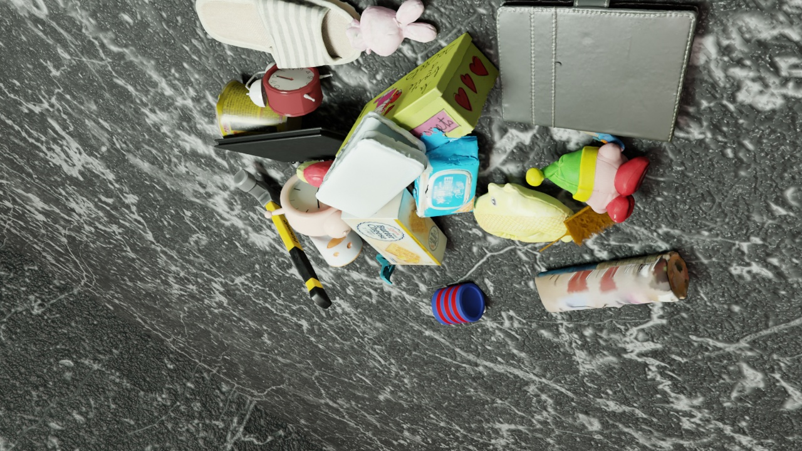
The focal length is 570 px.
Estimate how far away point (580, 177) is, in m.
0.699
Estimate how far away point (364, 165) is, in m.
0.744
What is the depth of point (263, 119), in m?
0.884
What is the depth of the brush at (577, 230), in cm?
81.7
